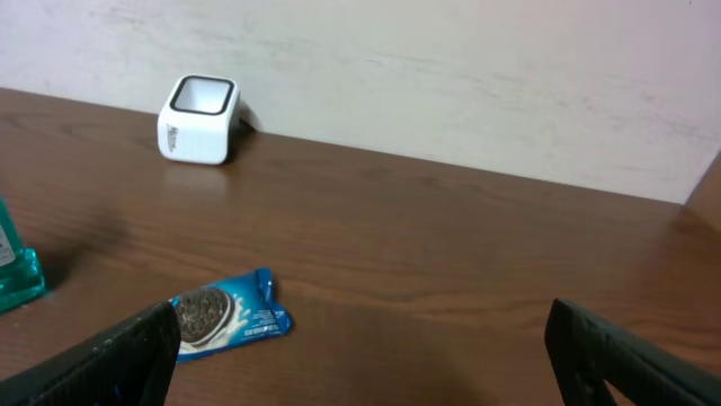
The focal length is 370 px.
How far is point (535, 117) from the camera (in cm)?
57.0
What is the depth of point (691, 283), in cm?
42.5
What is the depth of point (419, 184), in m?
0.533
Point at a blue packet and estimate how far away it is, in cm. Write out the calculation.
Pixel: (231, 315)
Edge pixels: (218, 282), (235, 345)
Span in the image = √((235 − 218)² + (345 − 282)²) = 65 px
True span ≈ 4.6 cm
Distance from the camera = focal length × true span ÷ span in the image = 370 × 4.6 ÷ 65 = 26.2 cm
